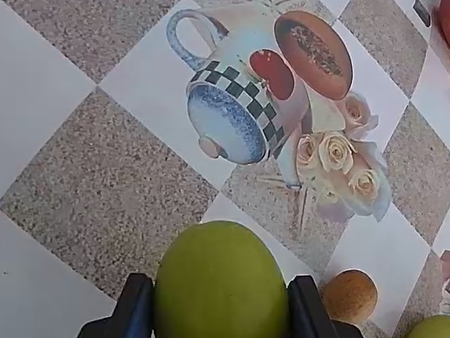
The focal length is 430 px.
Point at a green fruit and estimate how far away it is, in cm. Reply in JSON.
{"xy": [221, 312], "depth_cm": 9.8}
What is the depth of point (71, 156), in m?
0.153
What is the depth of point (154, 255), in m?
0.160
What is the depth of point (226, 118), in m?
0.185
